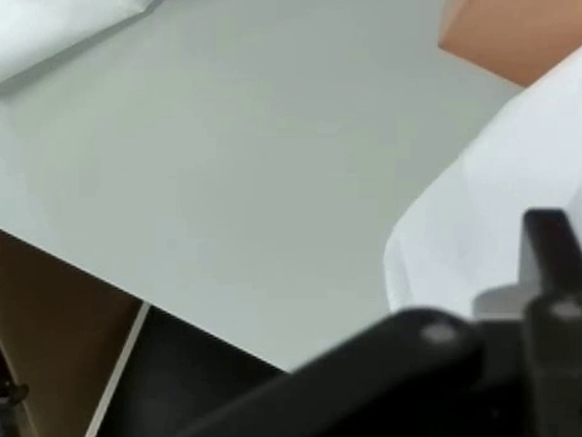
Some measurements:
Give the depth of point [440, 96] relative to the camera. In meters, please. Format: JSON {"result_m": 0.435}
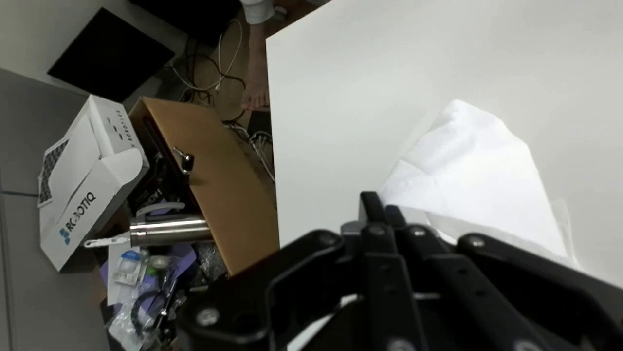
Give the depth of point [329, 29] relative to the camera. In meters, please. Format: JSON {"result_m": 0.477}
